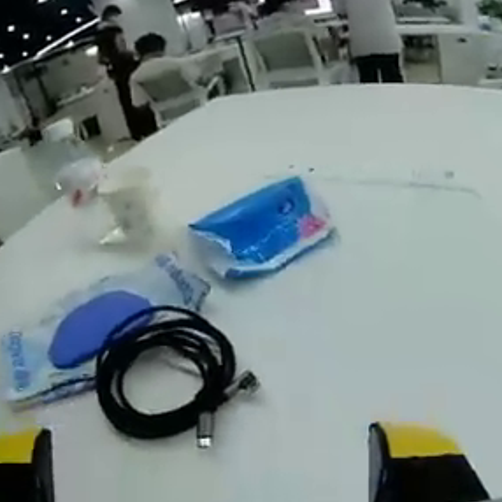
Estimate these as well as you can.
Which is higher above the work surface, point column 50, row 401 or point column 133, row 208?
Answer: point column 133, row 208
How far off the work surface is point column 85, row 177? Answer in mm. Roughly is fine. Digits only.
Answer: 96
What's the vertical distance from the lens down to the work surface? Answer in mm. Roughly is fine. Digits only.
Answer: 216
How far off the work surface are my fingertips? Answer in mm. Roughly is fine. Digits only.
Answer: 96
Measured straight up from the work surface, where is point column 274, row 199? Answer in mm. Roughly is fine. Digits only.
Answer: 39
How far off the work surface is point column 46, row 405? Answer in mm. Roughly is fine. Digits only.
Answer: 0
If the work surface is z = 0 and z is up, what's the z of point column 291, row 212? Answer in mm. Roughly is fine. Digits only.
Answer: 20
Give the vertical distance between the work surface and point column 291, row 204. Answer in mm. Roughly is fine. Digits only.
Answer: 27
